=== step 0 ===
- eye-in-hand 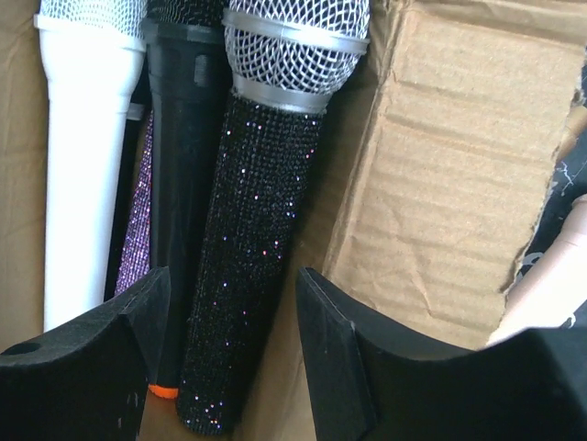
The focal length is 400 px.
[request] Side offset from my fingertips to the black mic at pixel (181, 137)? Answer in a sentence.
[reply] The left-right offset of the black mic at pixel (181, 137) with respect to the end effector is 1.5 cm left.
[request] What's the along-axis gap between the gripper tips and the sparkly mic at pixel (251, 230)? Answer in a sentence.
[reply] The approach depth from the fingertips to the sparkly mic at pixel (251, 230) is about 1.8 cm.
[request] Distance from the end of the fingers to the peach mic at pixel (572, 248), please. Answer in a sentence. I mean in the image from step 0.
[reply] From the fingertips, the distance to the peach mic at pixel (572, 248) comes to 24.9 cm.
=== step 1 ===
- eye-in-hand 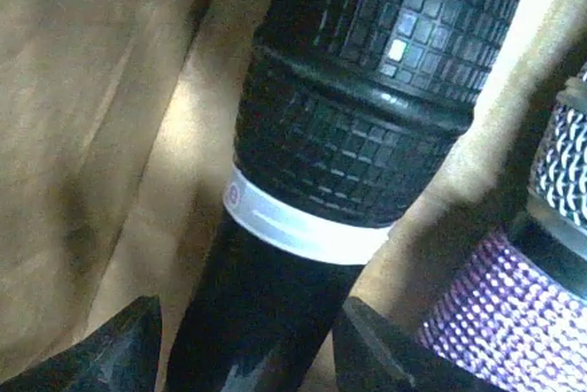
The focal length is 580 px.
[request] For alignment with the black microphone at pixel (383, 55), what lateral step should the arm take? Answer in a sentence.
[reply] The lateral offset of the black microphone at pixel (383, 55) from the gripper fingertips is 3.1 cm right.
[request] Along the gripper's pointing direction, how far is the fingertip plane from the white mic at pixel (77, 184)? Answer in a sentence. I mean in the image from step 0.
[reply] Along the tool axis, the white mic at pixel (77, 184) sits beyond the tool tip by 5.6 cm.
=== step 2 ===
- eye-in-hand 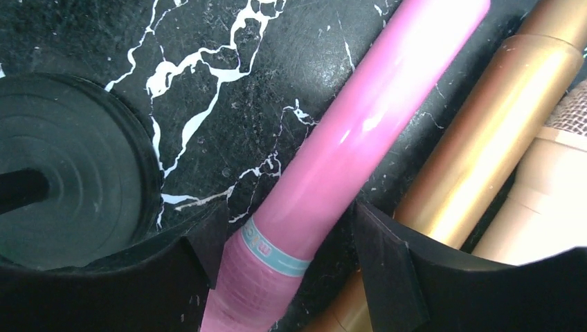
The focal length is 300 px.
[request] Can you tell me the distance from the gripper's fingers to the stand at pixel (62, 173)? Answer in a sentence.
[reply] The stand at pixel (62, 173) lies roughly 11.2 cm from the fingertips.
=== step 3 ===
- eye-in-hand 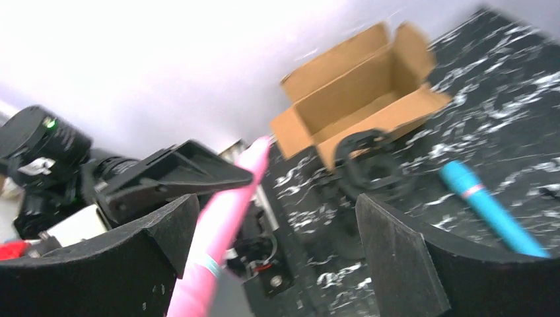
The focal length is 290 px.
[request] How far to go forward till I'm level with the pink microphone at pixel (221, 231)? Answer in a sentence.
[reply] The forward offset of the pink microphone at pixel (221, 231) from the gripper's fingertips along the gripper's pointing direction is 2.0 cm.
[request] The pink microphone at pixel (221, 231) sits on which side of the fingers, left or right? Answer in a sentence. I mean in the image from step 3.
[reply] To line up with the pink microphone at pixel (221, 231), the gripper must shift left.
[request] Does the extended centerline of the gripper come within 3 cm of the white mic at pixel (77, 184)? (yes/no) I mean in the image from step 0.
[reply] no
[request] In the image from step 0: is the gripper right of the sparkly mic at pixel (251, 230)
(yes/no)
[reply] no
